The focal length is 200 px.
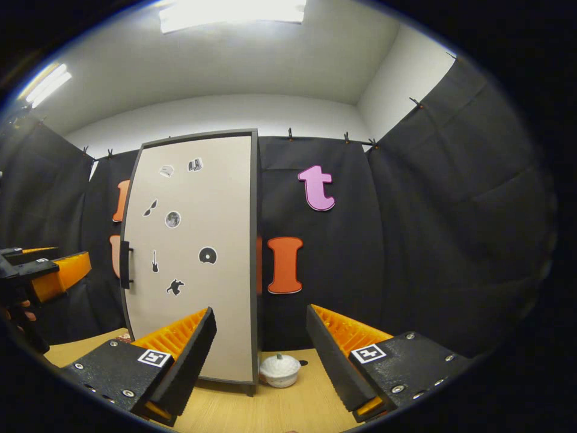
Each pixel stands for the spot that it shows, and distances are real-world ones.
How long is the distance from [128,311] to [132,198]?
1.302 ft

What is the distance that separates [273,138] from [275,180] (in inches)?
15.17

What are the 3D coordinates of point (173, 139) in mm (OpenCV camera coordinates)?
(-371, -301, 511)

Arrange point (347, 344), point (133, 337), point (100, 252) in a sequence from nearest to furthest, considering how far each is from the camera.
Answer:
point (347, 344) → point (133, 337) → point (100, 252)

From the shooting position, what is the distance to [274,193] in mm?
1019

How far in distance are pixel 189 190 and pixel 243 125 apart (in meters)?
1.626

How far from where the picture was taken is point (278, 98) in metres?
1.985

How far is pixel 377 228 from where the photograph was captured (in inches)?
41.45

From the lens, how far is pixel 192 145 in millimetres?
507

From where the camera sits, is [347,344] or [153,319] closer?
[347,344]

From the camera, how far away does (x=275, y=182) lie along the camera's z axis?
3.418 ft

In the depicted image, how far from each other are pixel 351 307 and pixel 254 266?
2.495ft

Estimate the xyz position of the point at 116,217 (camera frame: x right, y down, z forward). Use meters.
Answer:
(-0.987, -0.002, 0.786)

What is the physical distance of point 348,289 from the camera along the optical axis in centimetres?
92.4

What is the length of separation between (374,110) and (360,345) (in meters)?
2.626

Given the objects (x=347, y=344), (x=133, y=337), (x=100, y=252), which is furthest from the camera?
(x=100, y=252)

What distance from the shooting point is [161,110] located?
1.539 meters

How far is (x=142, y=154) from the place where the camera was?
0.480 m

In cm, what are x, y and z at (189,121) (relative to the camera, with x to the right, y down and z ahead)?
(-100.0, -117.0, 162.4)

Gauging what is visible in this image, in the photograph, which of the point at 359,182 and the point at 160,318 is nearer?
the point at 160,318

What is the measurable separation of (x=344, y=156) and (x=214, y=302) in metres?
1.180

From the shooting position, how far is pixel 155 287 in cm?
38.6

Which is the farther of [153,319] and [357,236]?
[357,236]
